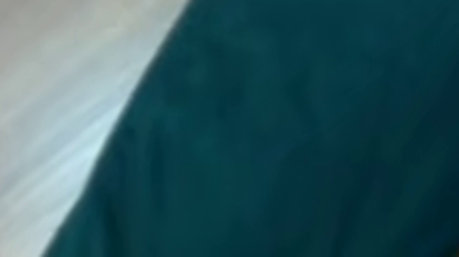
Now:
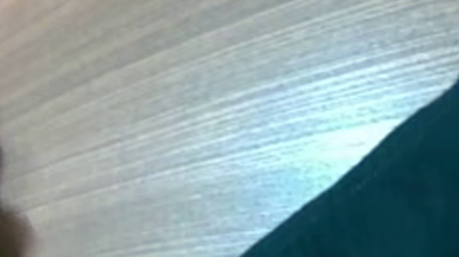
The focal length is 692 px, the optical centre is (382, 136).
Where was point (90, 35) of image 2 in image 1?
out of view
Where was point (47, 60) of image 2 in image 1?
out of view
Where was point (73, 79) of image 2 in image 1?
out of view
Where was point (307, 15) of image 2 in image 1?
out of view
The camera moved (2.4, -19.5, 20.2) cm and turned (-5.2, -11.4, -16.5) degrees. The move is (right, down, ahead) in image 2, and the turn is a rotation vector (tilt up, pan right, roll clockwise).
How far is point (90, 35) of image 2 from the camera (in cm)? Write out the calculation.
In image 1: out of view, so can't triangulate
Depth by eye ≈ 46.0 cm
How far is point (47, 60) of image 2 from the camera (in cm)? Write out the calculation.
In image 1: out of view, so can't triangulate
Depth by eye ≈ 49.3 cm
